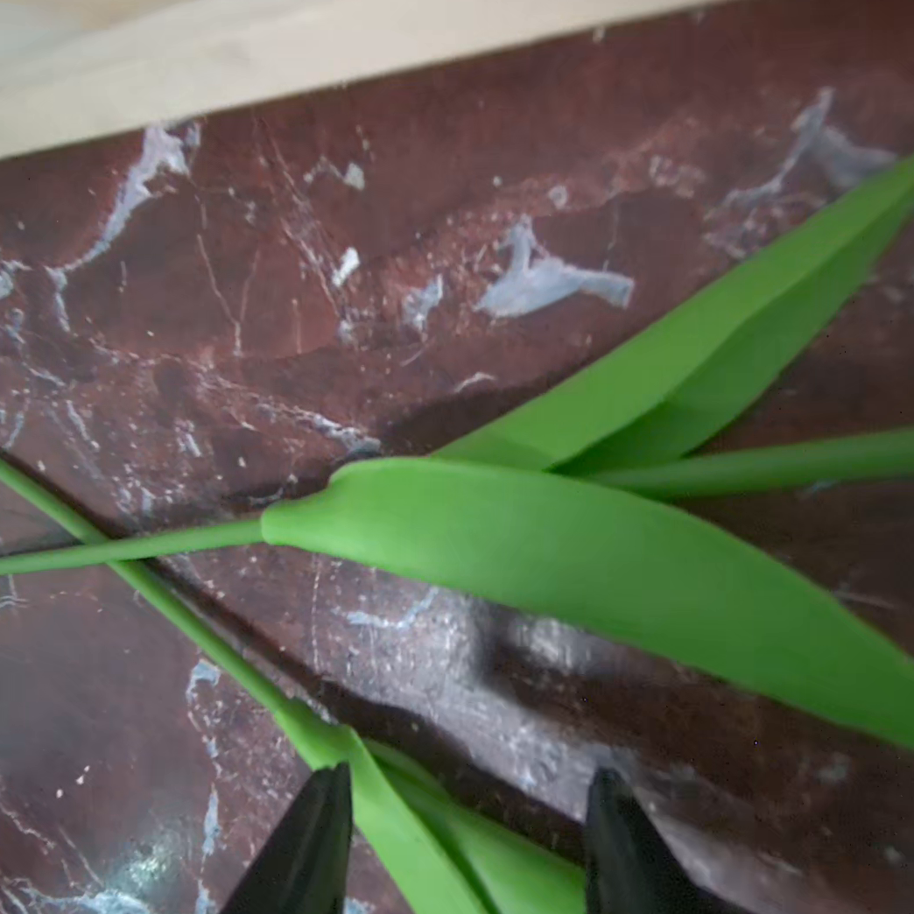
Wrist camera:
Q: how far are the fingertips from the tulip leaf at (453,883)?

2.5 cm

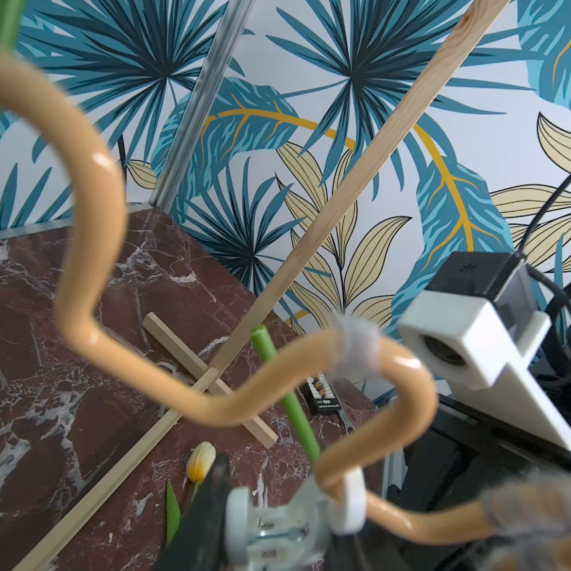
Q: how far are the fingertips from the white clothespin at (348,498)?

2.8 cm

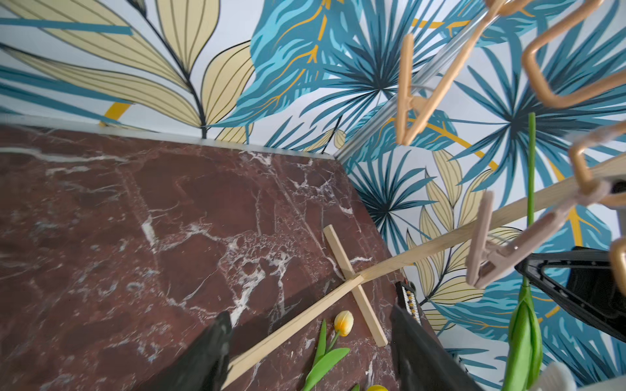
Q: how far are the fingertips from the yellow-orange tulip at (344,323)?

37.4 cm

